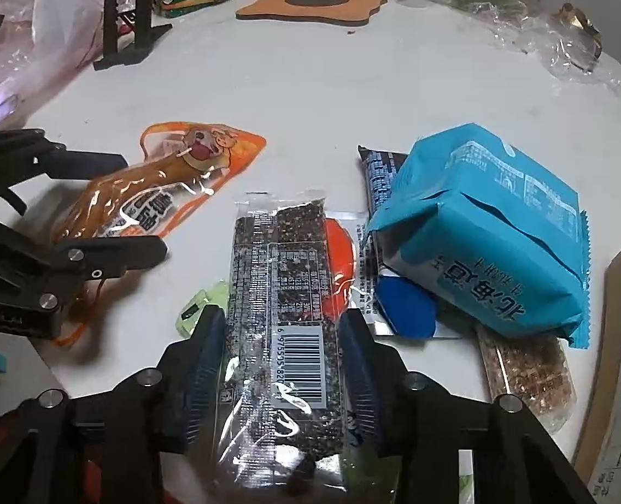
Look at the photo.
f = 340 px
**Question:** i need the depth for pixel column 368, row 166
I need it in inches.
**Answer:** 6.7

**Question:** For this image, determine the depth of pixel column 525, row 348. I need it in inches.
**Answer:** 4.6

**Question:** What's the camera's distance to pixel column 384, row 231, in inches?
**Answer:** 4.7

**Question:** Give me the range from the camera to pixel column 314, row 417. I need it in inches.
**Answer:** 4.1

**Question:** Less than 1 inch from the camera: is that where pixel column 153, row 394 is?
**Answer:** nope

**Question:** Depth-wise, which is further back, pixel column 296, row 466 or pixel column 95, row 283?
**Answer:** pixel column 95, row 283

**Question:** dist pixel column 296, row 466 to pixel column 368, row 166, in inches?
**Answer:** 5.6

